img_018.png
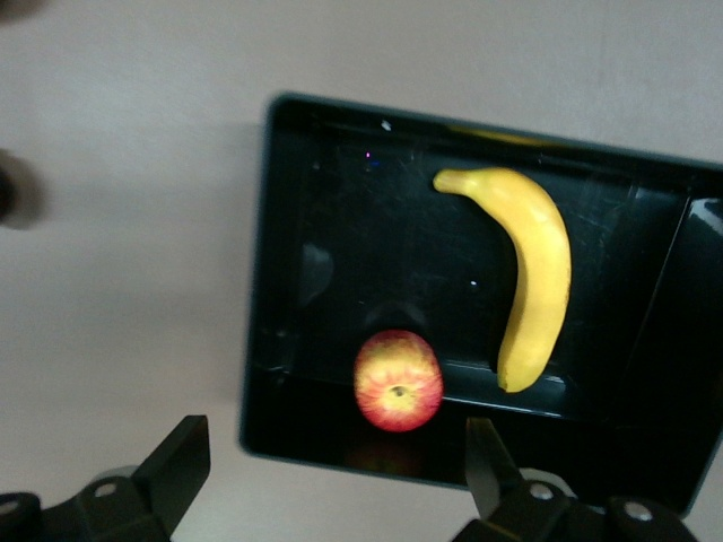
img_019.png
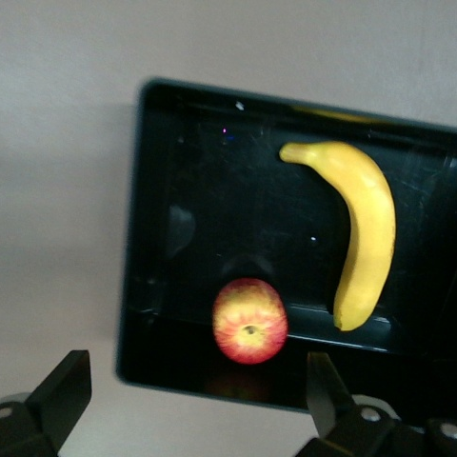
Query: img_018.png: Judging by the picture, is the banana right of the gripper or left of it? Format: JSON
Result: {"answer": "right"}
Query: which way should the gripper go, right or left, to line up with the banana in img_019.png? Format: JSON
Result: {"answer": "right"}
